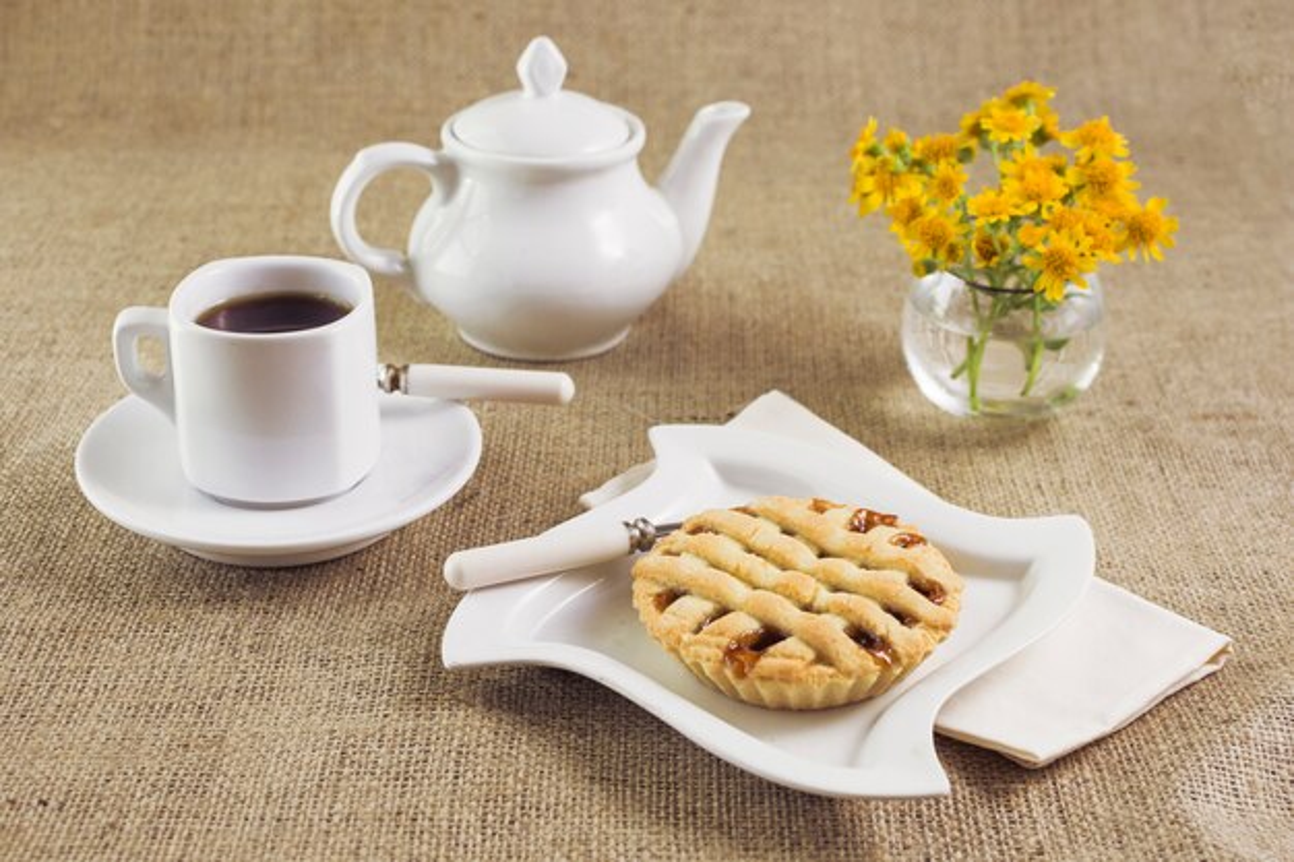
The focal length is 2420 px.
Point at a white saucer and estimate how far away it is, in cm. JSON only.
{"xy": [275, 536], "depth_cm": 82.7}
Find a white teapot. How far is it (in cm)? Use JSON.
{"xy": [544, 216], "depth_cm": 100.1}
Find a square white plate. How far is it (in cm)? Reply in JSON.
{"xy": [765, 736], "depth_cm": 76.0}
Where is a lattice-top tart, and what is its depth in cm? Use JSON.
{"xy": [798, 600], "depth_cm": 78.4}
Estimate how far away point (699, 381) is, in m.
1.03
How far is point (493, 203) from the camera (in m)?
1.00
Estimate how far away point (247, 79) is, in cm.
135.1
